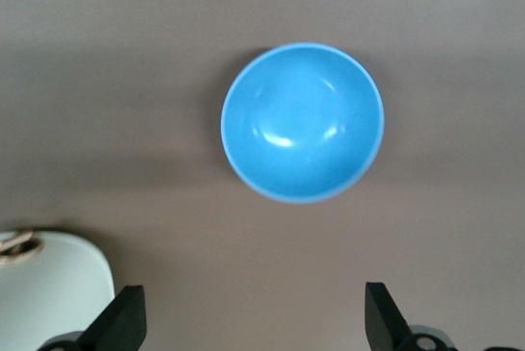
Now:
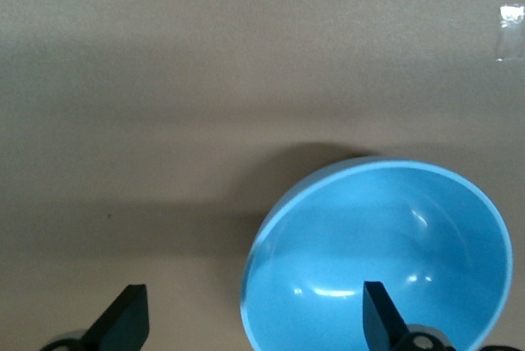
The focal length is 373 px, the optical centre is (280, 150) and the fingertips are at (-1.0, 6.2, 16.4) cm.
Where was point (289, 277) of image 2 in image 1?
[252, 125]
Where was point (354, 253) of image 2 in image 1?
[292, 111]
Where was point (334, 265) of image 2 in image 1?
[280, 119]
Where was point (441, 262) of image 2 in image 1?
[345, 113]
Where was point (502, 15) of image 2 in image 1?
out of view
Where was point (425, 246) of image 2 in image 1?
[336, 104]
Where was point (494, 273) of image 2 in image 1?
[373, 114]
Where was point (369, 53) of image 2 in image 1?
out of view
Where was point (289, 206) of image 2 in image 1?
[242, 75]
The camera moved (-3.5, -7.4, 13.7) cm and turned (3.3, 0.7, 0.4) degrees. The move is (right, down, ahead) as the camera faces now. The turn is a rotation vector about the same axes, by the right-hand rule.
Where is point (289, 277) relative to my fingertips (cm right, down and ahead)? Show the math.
In image 1: (252, 125)
Lens distortion: small
With the camera's turn undone = (252, 125) rotated by (-3.3, -0.7, -0.4) degrees = (247, 147)
Shift in y = 147 − 277 = -130 px
Pixels from centre = 147 − 150 = -3 px
Depth = (focal length × move down − pixels from centre × move ahead) ÷ shift = (373 × (-7.4) − (-3) × 13.7) ÷ (-130) = (-2760.2 − (-41.1)) ÷ (-130) = -2719.1 ÷ (-130) = 20.9 cm
Right of the camera = (x − centre x) × depth ÷ focal length = (289 − 280) × 20.9 ÷ 373 = 0.5 cm
Down from the camera = (y − centre y) × depth ÷ focal length = (277 − 150) × 20.9 ÷ 373 = 7.1 cm
Offset = (right, down, depth) − fingertips = (0.5, 7.1, 20.9) − (-1.0, 6.2, 16.4) = (1.5, 0.9, 4.5) cm
Would the fingertips close on that exact spot? no
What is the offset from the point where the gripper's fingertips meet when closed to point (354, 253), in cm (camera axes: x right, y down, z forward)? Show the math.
In image 1: (292, 111)
Lens distortion: small
With the camera's turn undone = (292, 111) rotated by (-3.3, -0.7, -0.4) degrees = (287, 133)
Shift in y = 133 − 253 = -120 px
Pixels from centre = 133 − 150 = -17 px
Depth = (focal length × move down − pixels from centre × move ahead) ÷ shift = (373 × (-7.4) − (-17) × 13.7) ÷ (-120) = (-2760.2 − (-232.9)) ÷ (-120) = -2527.3 ÷ (-120) = 21.1 cm
Right of the camera = (x − centre x) × depth ÷ focal length = (354 − 280) × 21.1 ÷ 373 = 4.2 cm
Down from the camera = (y − centre y) × depth ÷ focal length = (253 − 150) × 21.1 ÷ 373 = 5.8 cm
Offset = (right, down, depth) − fingertips = (4.2, 5.8, 21.1) − (-1.0, 6.2, 16.4) = (5.2, -0.4, 4.7) cm
Would the fingertips close on that exact spot? no
